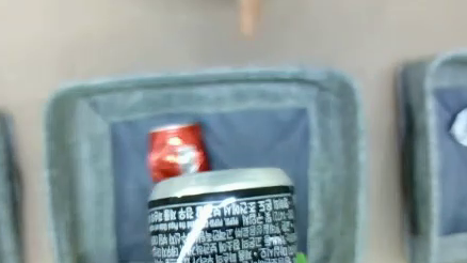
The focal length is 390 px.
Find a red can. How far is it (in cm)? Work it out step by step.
Location: (177, 148)
Edges: (148, 156), (203, 144)
Span in the image = √((203 − 148)² + (156 − 144)²) = 56 px
Real span ≈ 5.2 cm
Distance = focal length × real span ÷ span in the image = 390 × 5.2 ÷ 56 = 36.2 cm
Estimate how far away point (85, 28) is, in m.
0.406
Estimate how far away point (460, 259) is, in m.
0.365
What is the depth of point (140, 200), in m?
0.410
